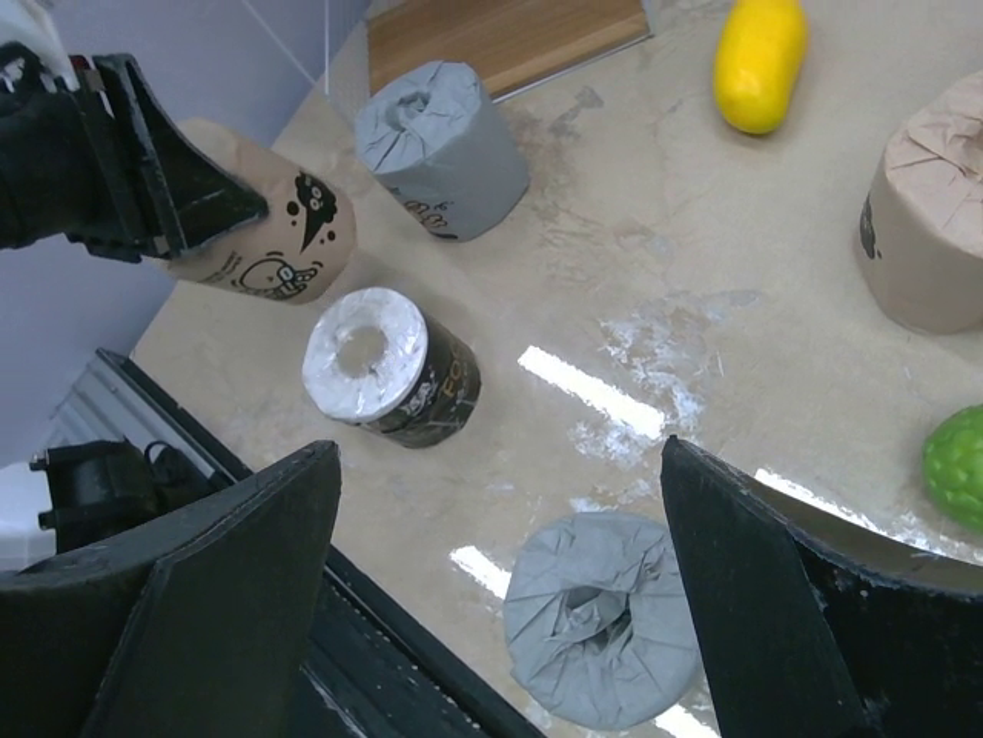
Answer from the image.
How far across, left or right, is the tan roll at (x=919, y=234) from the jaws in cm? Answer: Right 21.9 centimetres.
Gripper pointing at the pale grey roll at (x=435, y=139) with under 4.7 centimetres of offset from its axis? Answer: No.
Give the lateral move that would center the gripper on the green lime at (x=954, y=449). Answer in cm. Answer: Right 24.0 centimetres.
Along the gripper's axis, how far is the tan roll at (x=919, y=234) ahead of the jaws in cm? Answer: About 17.7 centimetres.
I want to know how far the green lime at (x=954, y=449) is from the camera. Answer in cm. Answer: About 31.6 centimetres.
